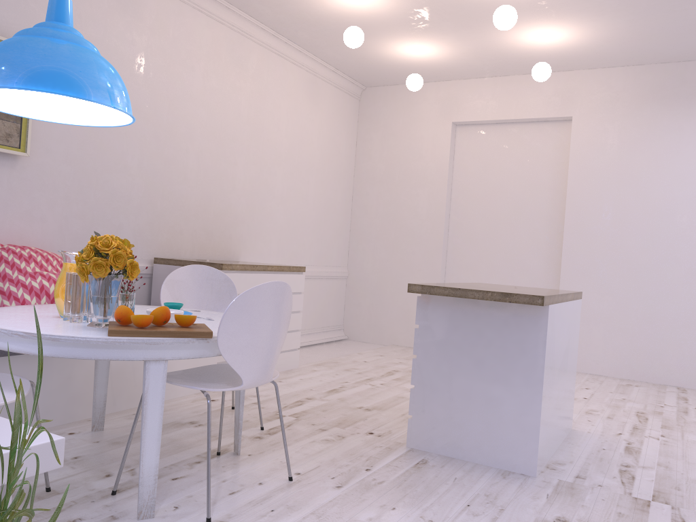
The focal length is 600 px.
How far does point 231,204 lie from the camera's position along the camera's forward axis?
5194 millimetres

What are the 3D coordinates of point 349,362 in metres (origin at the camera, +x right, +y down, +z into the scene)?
(0.01, 0.91, 5.42)

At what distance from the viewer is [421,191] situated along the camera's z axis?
6637 mm

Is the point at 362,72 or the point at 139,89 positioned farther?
the point at 362,72

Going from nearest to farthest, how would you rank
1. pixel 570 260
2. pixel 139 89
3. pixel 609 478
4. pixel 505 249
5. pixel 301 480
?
1. pixel 301 480
2. pixel 609 478
3. pixel 139 89
4. pixel 570 260
5. pixel 505 249

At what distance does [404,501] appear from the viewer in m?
2.39

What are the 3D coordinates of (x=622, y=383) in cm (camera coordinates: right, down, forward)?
(246, 109, 540)

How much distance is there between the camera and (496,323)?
2886 mm

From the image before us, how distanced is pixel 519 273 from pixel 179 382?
469 cm

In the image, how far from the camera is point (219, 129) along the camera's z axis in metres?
5.00

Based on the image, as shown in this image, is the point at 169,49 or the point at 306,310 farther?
the point at 306,310

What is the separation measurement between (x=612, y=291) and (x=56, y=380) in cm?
477

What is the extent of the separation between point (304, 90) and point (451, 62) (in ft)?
4.86

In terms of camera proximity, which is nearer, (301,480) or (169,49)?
(301,480)

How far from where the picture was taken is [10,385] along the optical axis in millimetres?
2029

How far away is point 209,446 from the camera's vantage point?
213 centimetres

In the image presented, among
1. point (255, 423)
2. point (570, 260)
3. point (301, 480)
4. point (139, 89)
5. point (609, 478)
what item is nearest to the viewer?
point (301, 480)

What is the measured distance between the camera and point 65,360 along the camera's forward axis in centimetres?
304

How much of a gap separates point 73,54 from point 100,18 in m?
2.21

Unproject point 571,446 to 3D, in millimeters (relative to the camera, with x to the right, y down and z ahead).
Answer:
(1229, 1020, 3308)

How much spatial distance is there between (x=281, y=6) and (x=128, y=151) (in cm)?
176

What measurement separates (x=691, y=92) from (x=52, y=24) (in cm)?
531

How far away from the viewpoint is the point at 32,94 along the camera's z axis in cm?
238
